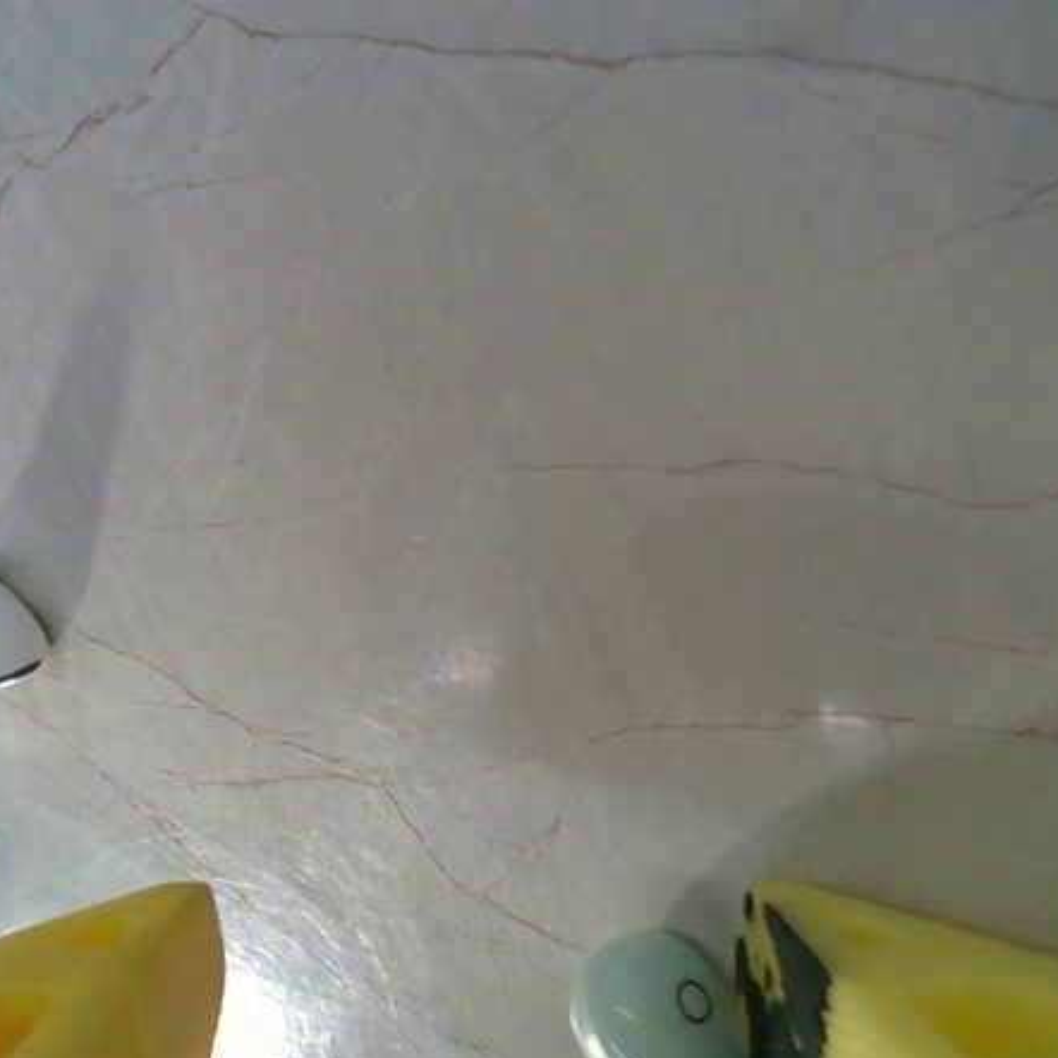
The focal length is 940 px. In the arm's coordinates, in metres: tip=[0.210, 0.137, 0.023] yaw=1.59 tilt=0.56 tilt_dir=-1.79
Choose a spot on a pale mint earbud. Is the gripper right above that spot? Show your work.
Pale mint earbud: pixel (666, 1035)
Where the gripper would land: (548, 851)
Gap right in the image ≈ 0.018 m
Gap up in the image ≈ -0.007 m
Image right, in the arm's axes = (cos(yaw), sin(yaw)) = (cos(1.59), sin(1.59)) = (-0.019, 1.000)
Image up, in the arm's axes = (-sin(yaw), cos(yaw)) = (-1.000, -0.019)
Move = gap right × image right + gap up × image up = 0.018 × (-0.019, 1.000) + (-0.007) × (-1.000, -0.019) = (0.007, 0.018) m
Goal = tip + move = (0.210, 0.137) + (0.007, 0.018) = (0.217, 0.155) m
Distance to move = √(0.007² + 0.018²) = 0.019 m
Lined up (within 0.02 m)? 0.019 < 0.02, so yes
